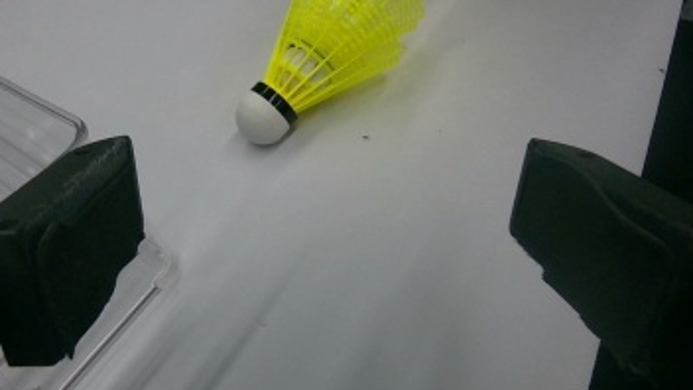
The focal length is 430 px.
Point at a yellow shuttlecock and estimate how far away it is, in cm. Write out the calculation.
Pixel: (357, 0)
Edges: (283, 21), (377, 72)
Size in pixels = sqrt((377 - 283)^2 + (72 - 21)^2) = 107 px
True size: about 5.3 cm
Depth = focal length * true size / size in pixels = 430 * 5.3 / 107 = 21.3 cm
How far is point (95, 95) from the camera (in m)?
0.270
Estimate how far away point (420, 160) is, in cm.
19.4
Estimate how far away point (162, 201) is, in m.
0.203
